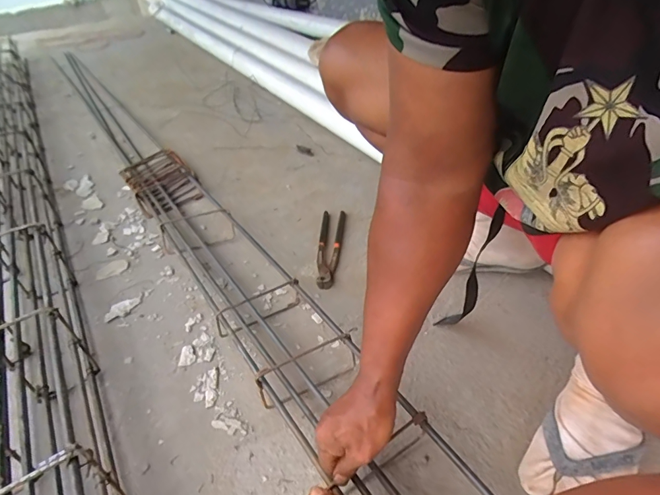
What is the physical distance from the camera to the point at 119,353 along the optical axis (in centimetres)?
67.3

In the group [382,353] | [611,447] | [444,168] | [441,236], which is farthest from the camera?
[611,447]

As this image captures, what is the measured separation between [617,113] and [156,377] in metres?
0.66

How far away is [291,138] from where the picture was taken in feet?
3.95

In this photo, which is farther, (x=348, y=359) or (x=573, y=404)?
(x=348, y=359)

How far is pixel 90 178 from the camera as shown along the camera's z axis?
1.14 meters

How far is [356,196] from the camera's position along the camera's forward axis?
980 mm

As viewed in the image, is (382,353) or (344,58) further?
(344,58)

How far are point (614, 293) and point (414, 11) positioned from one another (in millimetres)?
192

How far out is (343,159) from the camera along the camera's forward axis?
3.773 feet

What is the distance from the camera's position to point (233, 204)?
3.229 feet

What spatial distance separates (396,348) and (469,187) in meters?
0.17

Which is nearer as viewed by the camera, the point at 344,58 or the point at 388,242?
the point at 388,242

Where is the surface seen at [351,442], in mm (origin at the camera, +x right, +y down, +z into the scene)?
(21, 195, 405)

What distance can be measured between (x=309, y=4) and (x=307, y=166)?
3.508 ft

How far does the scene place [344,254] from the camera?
82.1 centimetres

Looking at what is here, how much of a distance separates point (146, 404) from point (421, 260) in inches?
19.03

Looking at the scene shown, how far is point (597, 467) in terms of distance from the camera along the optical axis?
18.20 inches

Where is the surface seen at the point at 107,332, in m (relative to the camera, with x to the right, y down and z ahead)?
(-0.387, 0.149, 0.707)

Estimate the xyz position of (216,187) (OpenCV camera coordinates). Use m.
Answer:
(-0.289, -0.151, 1.029)

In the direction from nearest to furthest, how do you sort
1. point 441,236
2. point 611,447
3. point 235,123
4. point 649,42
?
point 649,42
point 441,236
point 611,447
point 235,123

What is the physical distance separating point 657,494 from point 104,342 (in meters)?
0.73

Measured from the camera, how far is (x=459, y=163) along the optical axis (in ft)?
1.04
